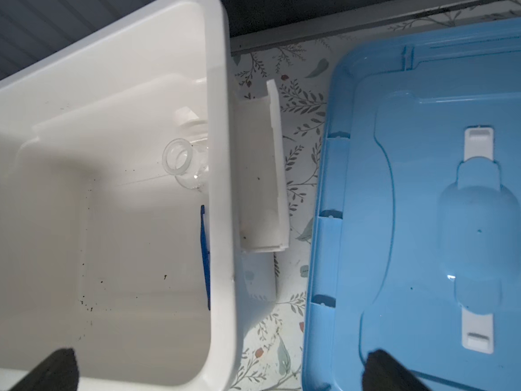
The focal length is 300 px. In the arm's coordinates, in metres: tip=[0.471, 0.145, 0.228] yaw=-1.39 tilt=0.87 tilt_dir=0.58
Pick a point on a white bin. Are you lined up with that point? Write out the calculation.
White bin: pixel (56, 255)
Where the gripper would land if lowered straight down: (312, 322)
Offset right in the image ≈ -0.312 m
Offset up in the image ≈ 0.072 m
Image right, in the arm's axes = (cos(yaw), sin(yaw)) = (cos(-1.39), sin(-1.39)) = (0.180, -0.984)
Image up, in the arm's axes = (-sin(yaw), cos(yaw)) = (0.984, 0.180)
Move = offset right × image right + offset up × image up = -0.312 × (0.180, -0.984) + 0.072 × (0.984, 0.180) = (0.015, 0.320) m
New position = tip + move = (0.471, 0.145) + (0.015, 0.320) = (0.486, 0.465) m
Distance to move = √(0.015² + 0.320²) = 0.320 m
Lined up (within 0.02 m)? 0.320 ≥ 0.02, so no
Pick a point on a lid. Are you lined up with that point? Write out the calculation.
Lid: pixel (487, 253)
Where the gripper would land if lowered straight down: (312, 322)
Offset right in the image ≈ 0.136 m
Offset up in the image ≈ 0.049 m
Image right, in the arm's axes = (cos(yaw), sin(yaw)) = (cos(-1.39), sin(-1.39)) = (0.180, -0.984)
Image up, in the arm's axes = (-sin(yaw), cos(yaw)) = (0.984, 0.180)
Move = offset right × image right + offset up × image up = 0.136 × (0.180, -0.984) + 0.049 × (0.984, 0.180) = (0.073, -0.125) m
New position = tip + move = (0.471, 0.145) + (0.073, -0.125) = (0.544, 0.020) m
Distance to move = √(0.073² + (-0.125)²) = 0.145 m
Lined up (within 0.02 m)? 0.145 ≥ 0.02, so no
